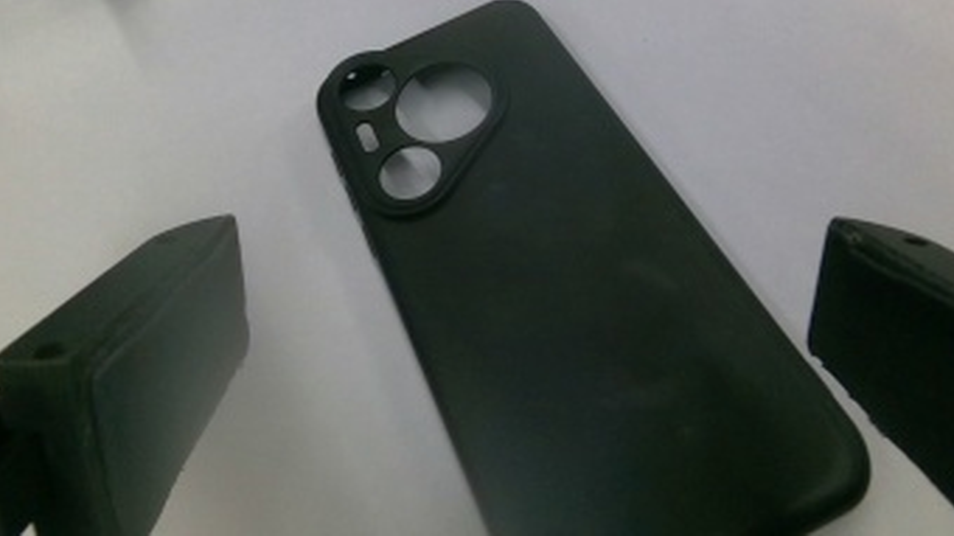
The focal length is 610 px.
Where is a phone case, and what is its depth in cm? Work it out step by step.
Position in the image: (579, 284)
Opposite edges: (420, 361), (710, 240)
Span in pixels = sqrt((710 - 420)^2 + (361 - 240)^2) = 314 px
Real span: about 7.6 cm
Distance = focal length * real span / span in pixels = 610 * 7.6 / 314 = 14.8 cm
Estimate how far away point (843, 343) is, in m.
0.083
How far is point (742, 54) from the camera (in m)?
0.185
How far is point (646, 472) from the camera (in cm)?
12.5
